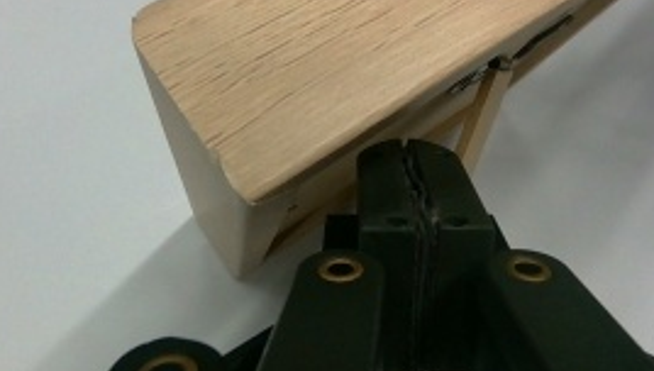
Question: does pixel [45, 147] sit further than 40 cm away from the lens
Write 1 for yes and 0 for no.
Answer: 0

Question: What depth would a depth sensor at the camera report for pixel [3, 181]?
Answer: about 20.1 cm

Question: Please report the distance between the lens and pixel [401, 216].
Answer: about 8.1 cm

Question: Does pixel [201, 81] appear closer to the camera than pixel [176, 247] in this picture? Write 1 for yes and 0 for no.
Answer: 1

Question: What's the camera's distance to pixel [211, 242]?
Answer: about 18.1 cm

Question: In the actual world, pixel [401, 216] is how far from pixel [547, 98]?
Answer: about 15.0 cm

